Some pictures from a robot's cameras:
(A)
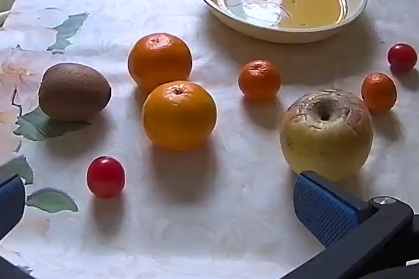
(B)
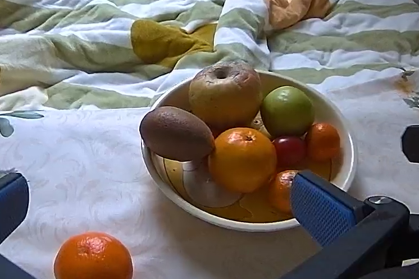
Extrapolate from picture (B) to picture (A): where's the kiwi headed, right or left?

left

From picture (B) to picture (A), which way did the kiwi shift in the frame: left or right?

left

